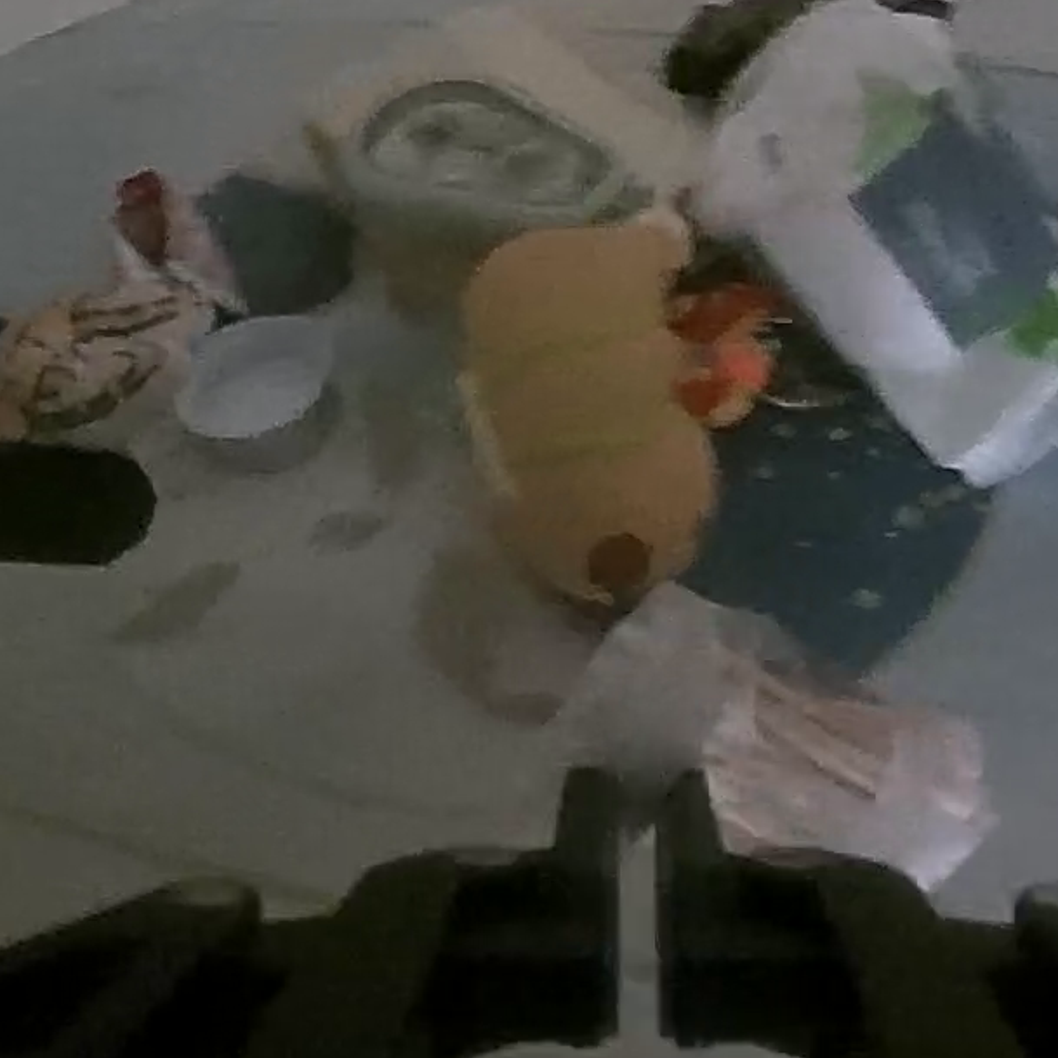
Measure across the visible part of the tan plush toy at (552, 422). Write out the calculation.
Actual size ≈ 4.2 cm
Endpoints: (472, 432), (684, 406)
Apparent size = √((684 - 472)² + (432 - 406)²) = 214 px
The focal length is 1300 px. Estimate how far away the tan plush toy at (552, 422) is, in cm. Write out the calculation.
Depth = focal length × actual size / apparent size = 1300 × 4.2 / 214 = 25.5 cm
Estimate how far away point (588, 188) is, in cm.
29.8
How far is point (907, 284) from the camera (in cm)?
28.7
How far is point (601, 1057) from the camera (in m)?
0.218
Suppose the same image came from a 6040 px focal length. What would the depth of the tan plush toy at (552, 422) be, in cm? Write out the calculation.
Depth = focal length × actual size / apparent size = 6040 × 4.2 / 214 = 118.5 cm
